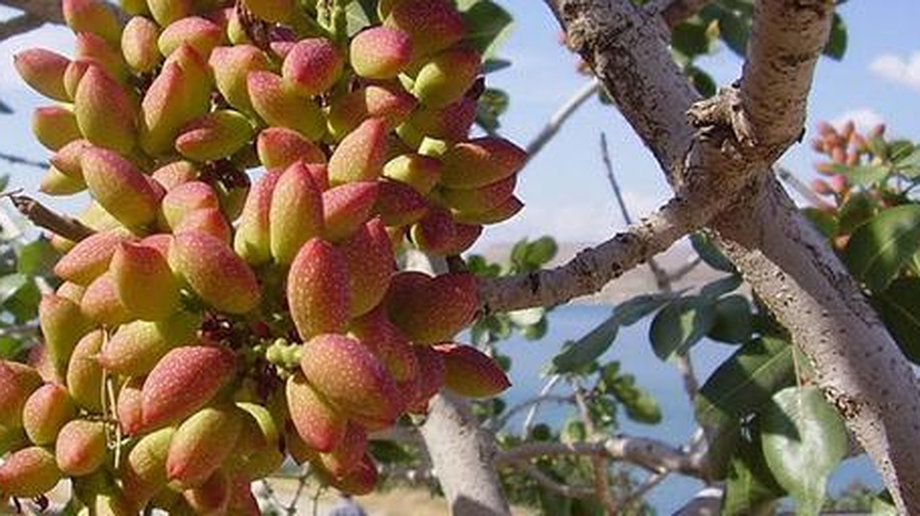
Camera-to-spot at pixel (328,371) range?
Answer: 36.5 cm
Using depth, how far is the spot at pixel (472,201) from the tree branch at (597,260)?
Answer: 3.3 cm
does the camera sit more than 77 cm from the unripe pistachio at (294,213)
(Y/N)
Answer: N
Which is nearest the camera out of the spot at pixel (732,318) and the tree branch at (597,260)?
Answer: the tree branch at (597,260)
